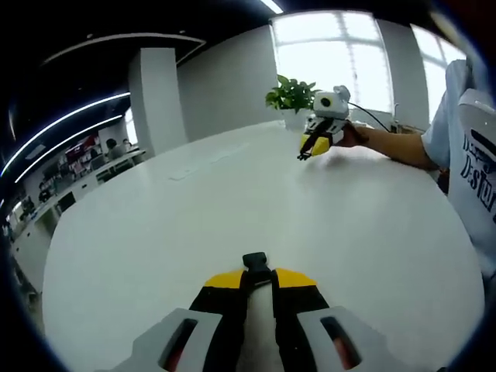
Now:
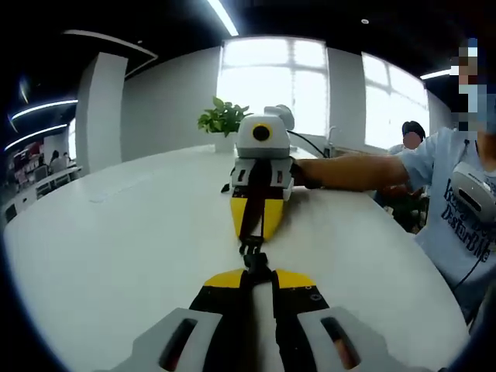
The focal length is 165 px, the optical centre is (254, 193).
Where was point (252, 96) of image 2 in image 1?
[313, 71]
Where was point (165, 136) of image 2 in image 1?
[230, 115]
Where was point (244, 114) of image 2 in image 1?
[311, 90]
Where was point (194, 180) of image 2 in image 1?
[275, 156]
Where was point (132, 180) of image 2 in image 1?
[209, 158]
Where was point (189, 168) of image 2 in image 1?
[266, 145]
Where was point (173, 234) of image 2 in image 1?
[269, 206]
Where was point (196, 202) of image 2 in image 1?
[284, 177]
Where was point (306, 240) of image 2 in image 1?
[385, 217]
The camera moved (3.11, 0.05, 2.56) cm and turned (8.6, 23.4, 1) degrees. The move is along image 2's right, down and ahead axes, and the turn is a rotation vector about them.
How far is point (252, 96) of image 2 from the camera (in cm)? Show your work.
In image 1: (313, 71)
Lens distortion: too large to triangulate
Depth ~ 206.9 cm
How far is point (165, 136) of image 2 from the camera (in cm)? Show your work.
In image 1: (230, 115)
Lens distortion: too large to triangulate
Depth ~ 237.6 cm
